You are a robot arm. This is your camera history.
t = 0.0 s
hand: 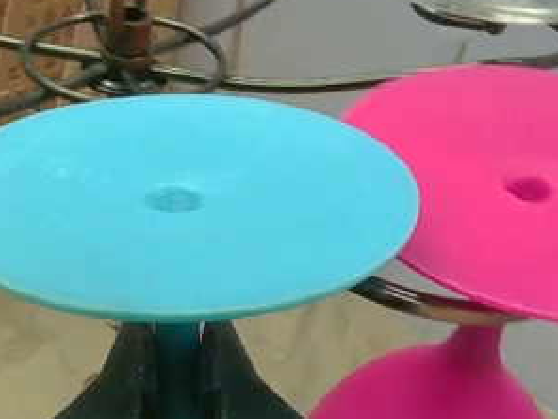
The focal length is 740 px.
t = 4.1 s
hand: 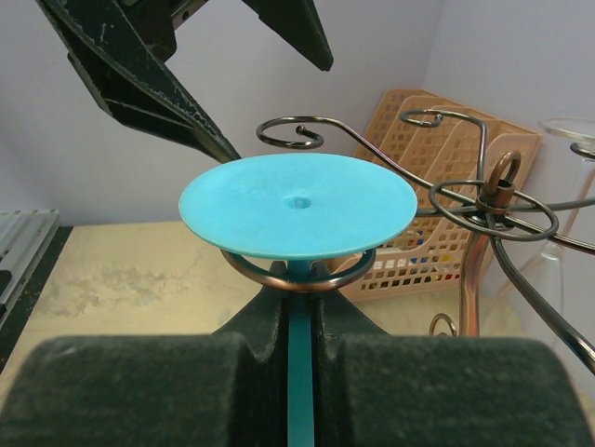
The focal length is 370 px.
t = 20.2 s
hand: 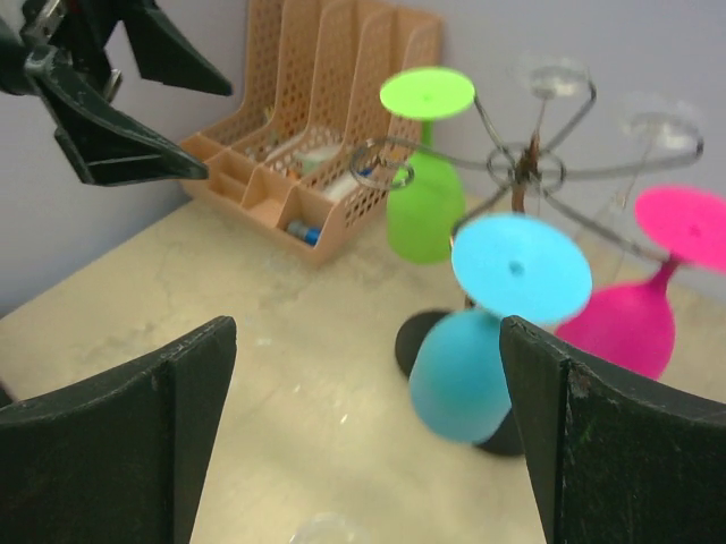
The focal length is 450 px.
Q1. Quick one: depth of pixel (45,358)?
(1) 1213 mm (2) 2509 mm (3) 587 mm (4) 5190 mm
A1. 3

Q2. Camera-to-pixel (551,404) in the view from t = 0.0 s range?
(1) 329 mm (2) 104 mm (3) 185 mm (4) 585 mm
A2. 4

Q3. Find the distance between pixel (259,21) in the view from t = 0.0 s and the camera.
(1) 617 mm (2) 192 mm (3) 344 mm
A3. 1

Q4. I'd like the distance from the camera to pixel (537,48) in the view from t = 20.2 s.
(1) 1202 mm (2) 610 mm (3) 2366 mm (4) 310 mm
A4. 2

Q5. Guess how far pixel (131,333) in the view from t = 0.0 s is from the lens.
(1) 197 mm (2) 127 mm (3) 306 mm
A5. 2

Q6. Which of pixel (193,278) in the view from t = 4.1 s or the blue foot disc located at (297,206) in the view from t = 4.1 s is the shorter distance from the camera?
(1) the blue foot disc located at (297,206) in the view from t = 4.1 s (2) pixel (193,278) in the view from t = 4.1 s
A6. 1

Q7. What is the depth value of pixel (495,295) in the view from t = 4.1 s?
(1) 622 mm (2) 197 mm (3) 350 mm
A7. 1

